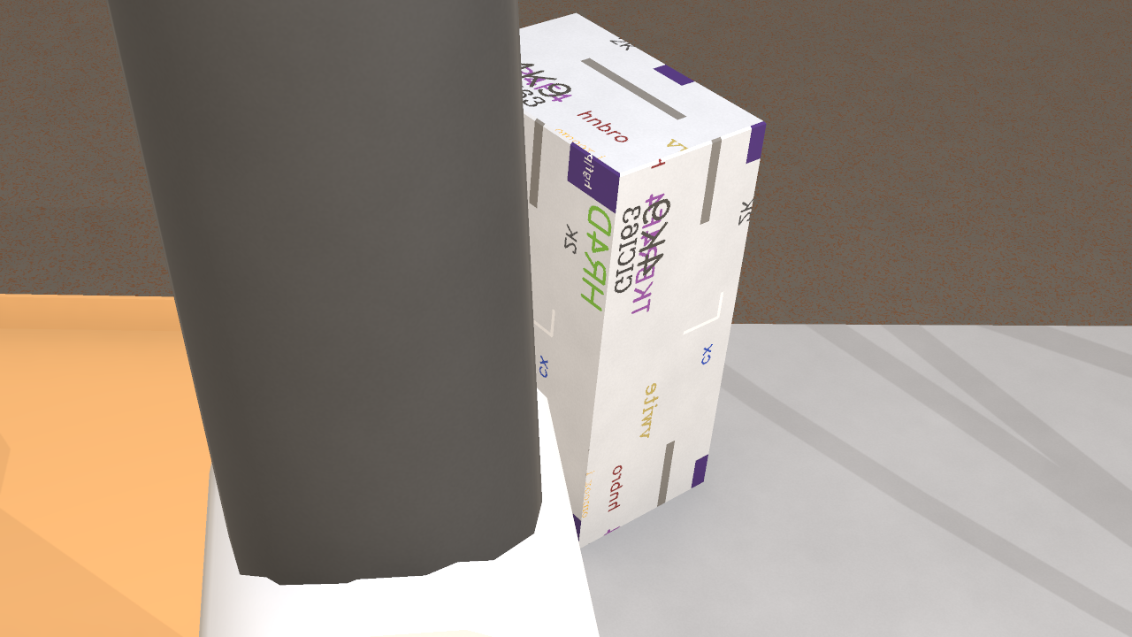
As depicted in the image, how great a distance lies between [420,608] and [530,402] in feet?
0.16

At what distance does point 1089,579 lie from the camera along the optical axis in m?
0.57

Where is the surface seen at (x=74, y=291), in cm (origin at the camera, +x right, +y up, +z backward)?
(-69.4, 3.8, -207.7)

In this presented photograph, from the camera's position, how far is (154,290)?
82.42 inches

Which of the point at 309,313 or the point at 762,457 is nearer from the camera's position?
the point at 309,313

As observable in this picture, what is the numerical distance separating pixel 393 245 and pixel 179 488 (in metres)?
0.35

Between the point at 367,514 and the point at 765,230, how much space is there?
6.887ft

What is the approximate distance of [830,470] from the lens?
24.22 inches

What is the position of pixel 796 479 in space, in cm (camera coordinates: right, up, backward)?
(9.5, -6.6, -60.9)

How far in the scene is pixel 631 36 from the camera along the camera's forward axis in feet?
9.49

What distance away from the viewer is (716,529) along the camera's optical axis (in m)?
0.58

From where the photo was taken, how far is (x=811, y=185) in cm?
247.5

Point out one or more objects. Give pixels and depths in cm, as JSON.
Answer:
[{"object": "box", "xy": [630, 262], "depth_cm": 49.4}]

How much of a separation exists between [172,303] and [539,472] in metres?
0.36

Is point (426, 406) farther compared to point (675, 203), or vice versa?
point (675, 203)

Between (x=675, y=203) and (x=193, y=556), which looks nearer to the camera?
(x=675, y=203)

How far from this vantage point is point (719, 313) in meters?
0.55

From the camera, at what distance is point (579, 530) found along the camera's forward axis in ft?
1.84
